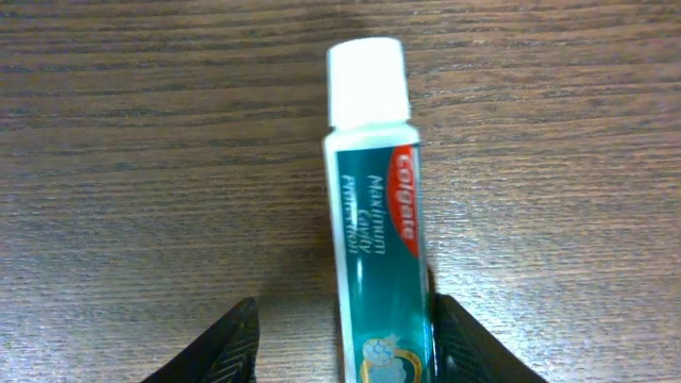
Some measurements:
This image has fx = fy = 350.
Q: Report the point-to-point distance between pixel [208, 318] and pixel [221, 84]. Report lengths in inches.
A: 2.6 inches
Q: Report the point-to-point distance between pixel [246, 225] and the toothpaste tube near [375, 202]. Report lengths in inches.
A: 1.5 inches
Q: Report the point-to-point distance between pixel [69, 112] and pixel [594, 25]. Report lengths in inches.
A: 5.6 inches
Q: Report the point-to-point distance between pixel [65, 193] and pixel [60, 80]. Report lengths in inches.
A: 1.2 inches
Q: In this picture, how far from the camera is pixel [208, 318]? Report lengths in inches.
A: 3.8 inches
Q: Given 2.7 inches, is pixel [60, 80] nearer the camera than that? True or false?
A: False
